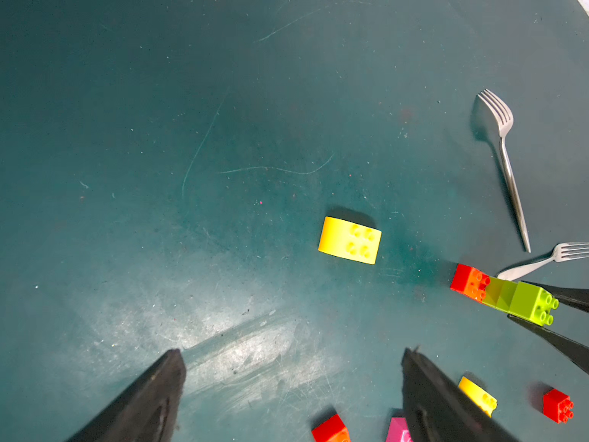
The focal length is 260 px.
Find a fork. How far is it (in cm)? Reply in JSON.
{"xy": [570, 251], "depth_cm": 40.7}
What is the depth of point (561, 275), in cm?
40.7
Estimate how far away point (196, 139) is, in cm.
20.3
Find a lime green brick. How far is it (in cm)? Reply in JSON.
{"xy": [532, 303], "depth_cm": 24.8}
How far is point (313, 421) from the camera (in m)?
0.260
